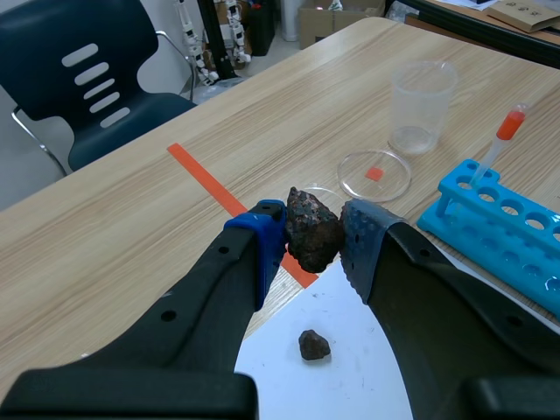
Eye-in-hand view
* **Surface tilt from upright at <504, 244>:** 78 deg
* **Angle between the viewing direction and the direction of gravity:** 40 deg
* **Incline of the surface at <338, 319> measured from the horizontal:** 1 deg
